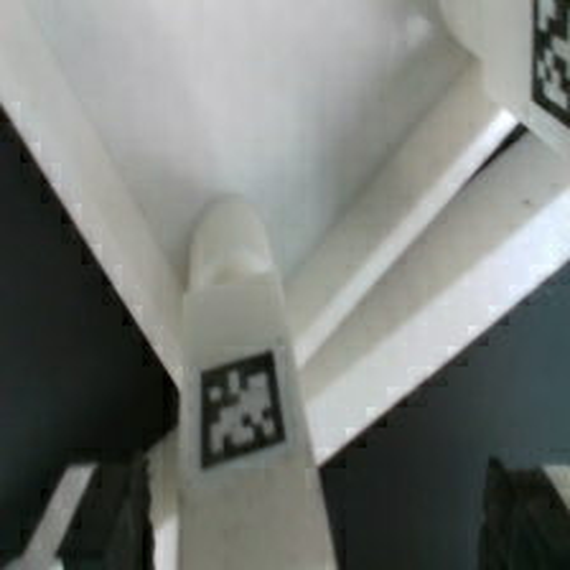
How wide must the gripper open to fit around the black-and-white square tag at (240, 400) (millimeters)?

20 millimeters

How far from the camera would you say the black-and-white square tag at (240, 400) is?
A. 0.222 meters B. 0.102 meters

B. 0.102 meters

